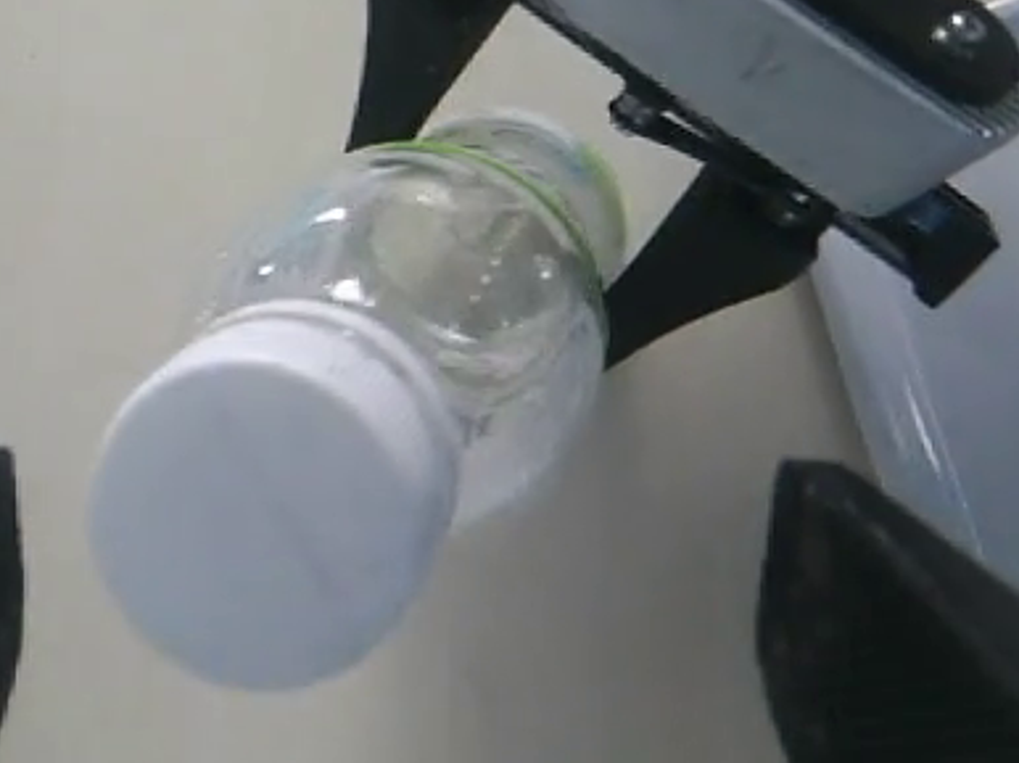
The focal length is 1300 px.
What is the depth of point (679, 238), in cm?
26.3
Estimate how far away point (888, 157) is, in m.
0.18
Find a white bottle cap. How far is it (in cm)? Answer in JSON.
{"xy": [281, 463], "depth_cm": 13.3}
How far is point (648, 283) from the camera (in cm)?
26.3
